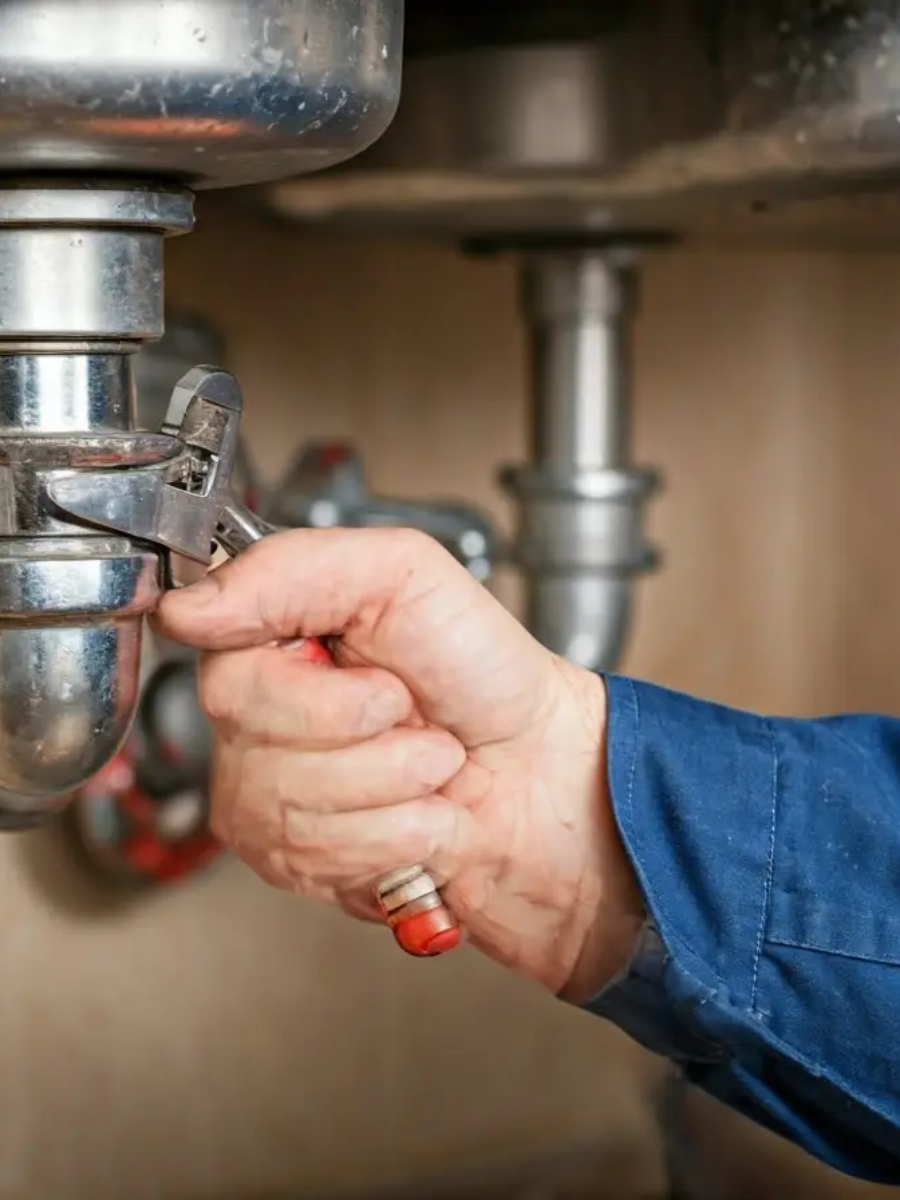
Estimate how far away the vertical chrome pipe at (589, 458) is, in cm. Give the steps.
Edge pixels: (581, 251), (578, 663)
Real size ≈ 17.2 cm
Size in pixels = √((581 − 578)² + (663 − 251)²) = 412 px
Focal length ≈ 1990 px
Depth = focal length × real size / size in pixels = 1990 × 17.2 / 412 = 83.1 cm
